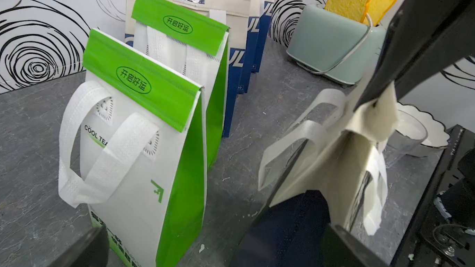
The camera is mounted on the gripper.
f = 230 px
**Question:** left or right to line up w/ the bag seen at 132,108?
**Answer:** Looks like left.

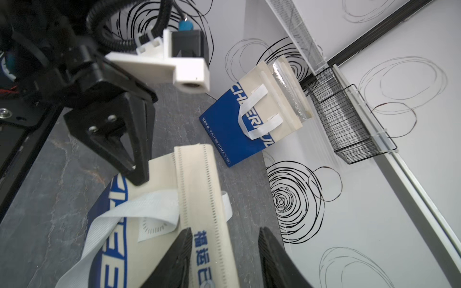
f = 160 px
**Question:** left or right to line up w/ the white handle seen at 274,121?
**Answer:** Looks like right.

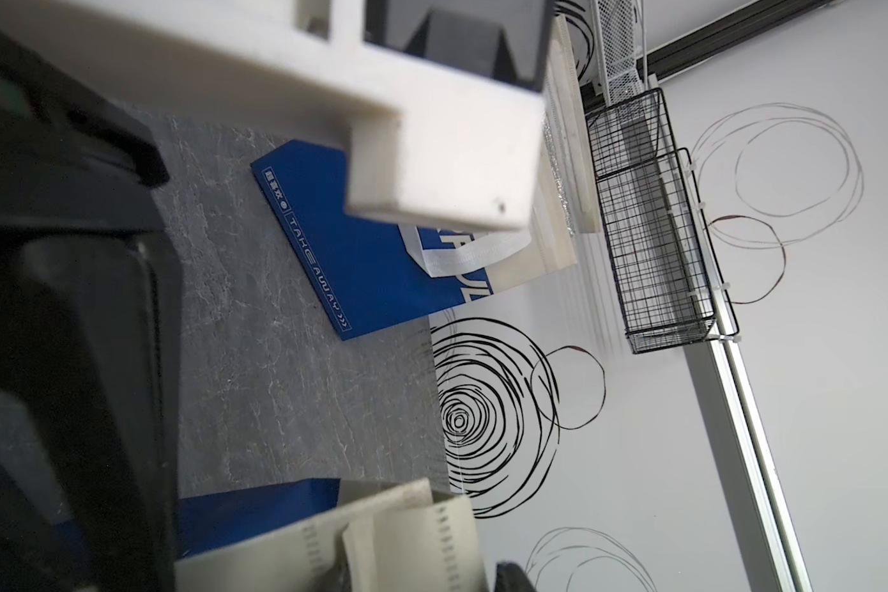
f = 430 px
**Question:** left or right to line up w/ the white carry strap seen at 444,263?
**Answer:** Looks like right.

